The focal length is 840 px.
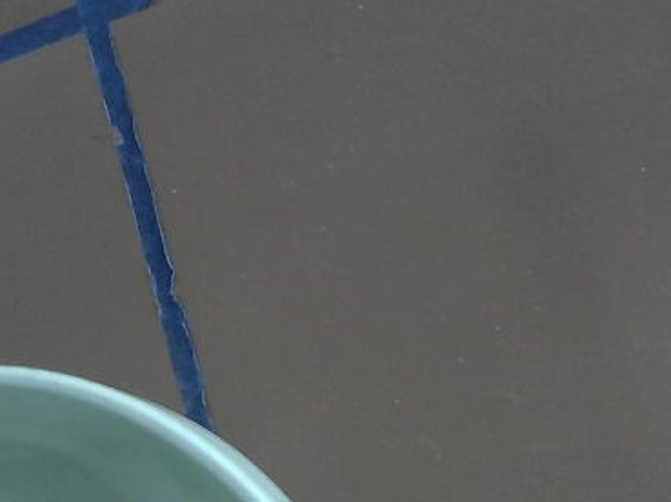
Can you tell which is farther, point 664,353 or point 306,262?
point 306,262

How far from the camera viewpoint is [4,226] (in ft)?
1.040

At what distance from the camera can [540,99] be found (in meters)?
0.270

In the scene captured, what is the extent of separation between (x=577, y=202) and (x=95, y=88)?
0.173 meters

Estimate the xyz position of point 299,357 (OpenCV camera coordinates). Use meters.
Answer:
(-0.013, 0.037, 0.292)

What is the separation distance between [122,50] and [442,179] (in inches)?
4.89

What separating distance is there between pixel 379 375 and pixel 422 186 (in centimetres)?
6.6

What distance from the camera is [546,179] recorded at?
0.886ft

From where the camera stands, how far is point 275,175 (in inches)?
11.46

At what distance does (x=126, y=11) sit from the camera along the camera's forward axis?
30.1cm

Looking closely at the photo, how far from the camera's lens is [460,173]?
276mm

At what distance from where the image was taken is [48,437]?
0.187 metres

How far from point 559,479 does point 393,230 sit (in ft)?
0.320

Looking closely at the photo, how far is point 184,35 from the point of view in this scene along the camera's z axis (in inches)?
11.67

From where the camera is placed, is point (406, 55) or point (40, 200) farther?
point (40, 200)

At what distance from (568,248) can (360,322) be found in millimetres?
72

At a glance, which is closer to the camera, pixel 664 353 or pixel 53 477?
pixel 53 477

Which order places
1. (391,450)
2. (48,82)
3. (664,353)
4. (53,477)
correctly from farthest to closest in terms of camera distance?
(48,82) > (391,450) > (664,353) > (53,477)

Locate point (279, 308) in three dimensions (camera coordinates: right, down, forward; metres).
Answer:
(-0.020, 0.020, 0.293)

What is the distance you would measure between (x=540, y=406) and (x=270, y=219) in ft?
0.361

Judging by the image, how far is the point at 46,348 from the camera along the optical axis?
1.034ft

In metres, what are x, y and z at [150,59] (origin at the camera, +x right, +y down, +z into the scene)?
(-0.066, -0.068, 0.300)

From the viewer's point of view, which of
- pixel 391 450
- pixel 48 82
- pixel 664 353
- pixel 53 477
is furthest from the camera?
pixel 48 82
